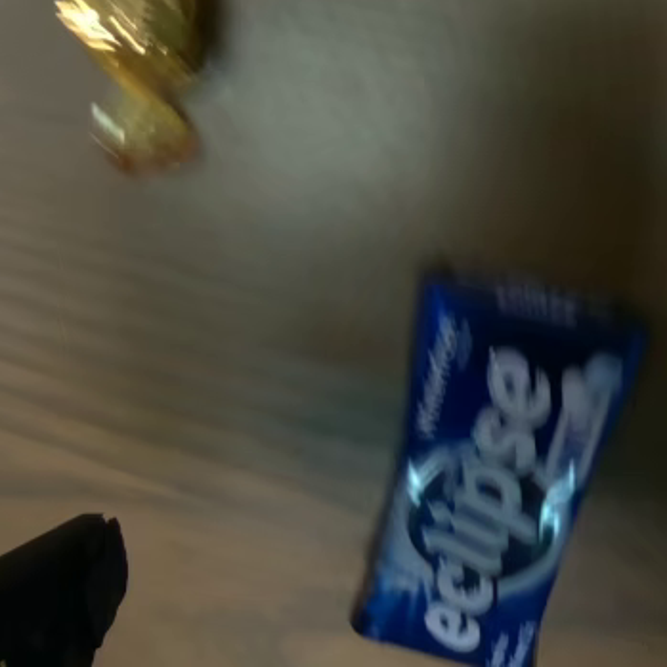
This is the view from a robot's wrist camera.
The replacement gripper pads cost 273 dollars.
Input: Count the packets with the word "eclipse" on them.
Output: There is one packet with that word on it.
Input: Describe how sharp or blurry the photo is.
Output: The photo is blurry, with soft and smeared details.
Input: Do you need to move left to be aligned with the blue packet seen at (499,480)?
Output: No.
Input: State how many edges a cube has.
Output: A cube has twelve edges.
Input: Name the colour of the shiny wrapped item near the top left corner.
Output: The shiny wrapped item is gold.
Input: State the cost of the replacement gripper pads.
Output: 273 dollars
